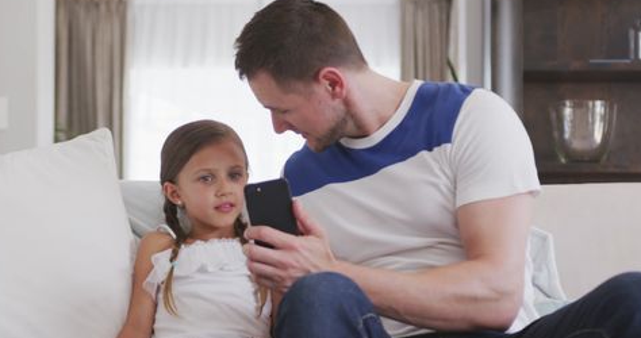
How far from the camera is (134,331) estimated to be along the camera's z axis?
1756mm

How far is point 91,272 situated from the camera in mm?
1761

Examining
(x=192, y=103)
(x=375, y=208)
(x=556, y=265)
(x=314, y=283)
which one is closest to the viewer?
(x=314, y=283)

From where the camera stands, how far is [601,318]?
1279mm

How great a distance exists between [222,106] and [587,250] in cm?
679

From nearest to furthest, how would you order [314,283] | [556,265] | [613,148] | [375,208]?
[314,283]
[375,208]
[556,265]
[613,148]

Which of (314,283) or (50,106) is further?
(50,106)

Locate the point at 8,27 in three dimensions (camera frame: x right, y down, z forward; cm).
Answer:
(-95, -43, 332)

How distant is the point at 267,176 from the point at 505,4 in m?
5.55

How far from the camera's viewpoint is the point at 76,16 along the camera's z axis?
346 inches

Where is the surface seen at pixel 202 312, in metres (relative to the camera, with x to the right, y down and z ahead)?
(-0.19, 0.23, 1.74)

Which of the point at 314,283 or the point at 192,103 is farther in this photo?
the point at 192,103

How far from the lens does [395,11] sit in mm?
8720

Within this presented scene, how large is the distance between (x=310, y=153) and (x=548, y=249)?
0.51 m

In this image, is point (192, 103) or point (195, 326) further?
point (192, 103)

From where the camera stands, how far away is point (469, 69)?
11.6ft

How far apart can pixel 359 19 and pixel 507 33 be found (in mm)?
5627

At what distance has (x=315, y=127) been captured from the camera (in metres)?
1.67

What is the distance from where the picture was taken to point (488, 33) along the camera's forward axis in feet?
10.8

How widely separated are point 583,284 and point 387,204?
60cm

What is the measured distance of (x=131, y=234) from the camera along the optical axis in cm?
192

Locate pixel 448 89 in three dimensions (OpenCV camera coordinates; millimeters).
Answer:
(194, -120, 1649)

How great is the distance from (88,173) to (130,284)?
216 mm
